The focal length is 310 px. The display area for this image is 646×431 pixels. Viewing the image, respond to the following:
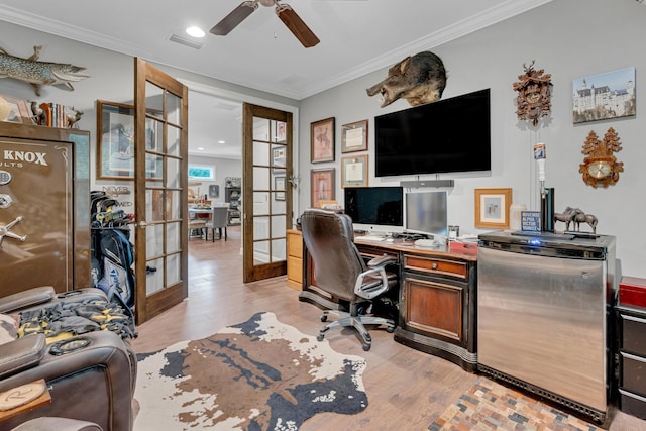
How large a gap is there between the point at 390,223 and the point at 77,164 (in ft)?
9.30

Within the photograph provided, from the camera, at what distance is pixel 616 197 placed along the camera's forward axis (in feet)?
6.77

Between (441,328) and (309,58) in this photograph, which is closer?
(441,328)

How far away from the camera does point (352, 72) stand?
378 cm

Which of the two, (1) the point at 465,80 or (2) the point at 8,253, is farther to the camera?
(1) the point at 465,80

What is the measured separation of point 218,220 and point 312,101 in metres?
5.16

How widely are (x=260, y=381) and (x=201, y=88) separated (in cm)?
342

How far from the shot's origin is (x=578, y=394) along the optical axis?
1.66 metres

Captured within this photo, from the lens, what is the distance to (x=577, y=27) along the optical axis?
2.22m

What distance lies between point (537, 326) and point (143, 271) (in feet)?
10.2

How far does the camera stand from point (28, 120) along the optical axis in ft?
7.92

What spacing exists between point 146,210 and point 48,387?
2272 millimetres

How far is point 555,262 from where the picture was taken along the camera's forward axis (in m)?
1.72

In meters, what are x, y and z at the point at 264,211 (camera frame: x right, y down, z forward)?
(-0.85, -0.06, 4.47)

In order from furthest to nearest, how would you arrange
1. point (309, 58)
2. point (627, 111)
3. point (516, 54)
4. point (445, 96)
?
point (309, 58) > point (445, 96) > point (516, 54) > point (627, 111)

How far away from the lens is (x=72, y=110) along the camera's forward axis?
2730 millimetres

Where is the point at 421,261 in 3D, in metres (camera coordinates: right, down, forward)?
(0.78, 0.37, 2.41)

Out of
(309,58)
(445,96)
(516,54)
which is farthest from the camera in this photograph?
(309,58)

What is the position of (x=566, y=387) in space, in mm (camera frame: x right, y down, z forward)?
(1357, 955, 1699)

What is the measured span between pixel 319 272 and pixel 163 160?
2.07 m

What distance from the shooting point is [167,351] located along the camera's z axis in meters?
2.34

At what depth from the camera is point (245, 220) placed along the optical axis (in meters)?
4.19

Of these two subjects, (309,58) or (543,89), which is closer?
(543,89)
